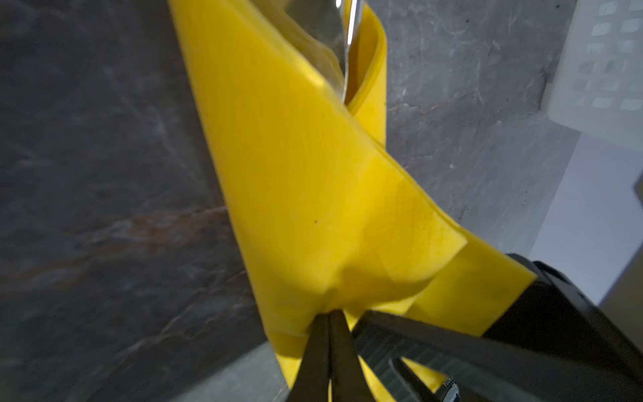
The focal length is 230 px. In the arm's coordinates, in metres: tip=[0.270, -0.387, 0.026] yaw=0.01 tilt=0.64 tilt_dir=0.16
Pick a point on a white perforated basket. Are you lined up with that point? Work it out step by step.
White perforated basket: at (592, 101)
Where the gripper would land, going straight down: (310, 311)
Error right in the image ≈ 0.217 m
Error up in the image ≈ 0.083 m
Image right, in the arm's axes = (cos(yaw), sin(yaw)) = (cos(0.01), sin(0.01)) = (1.000, 0.010)
Image up, in the arm's axes = (-sin(yaw), cos(yaw)) = (-0.010, 1.000)
Move = error right × image right + error up × image up = 0.217 × (1.000, 0.010) + 0.083 × (-0.010, 1.000) = (0.216, 0.085) m
New position = tip + move = (0.270, -0.387) + (0.216, 0.085) = (0.486, -0.302) m
Length of the move = √(0.216² + 0.085²) = 0.232 m
Lined up (within 0.02 m)? 0.232 ≥ 0.02, so no
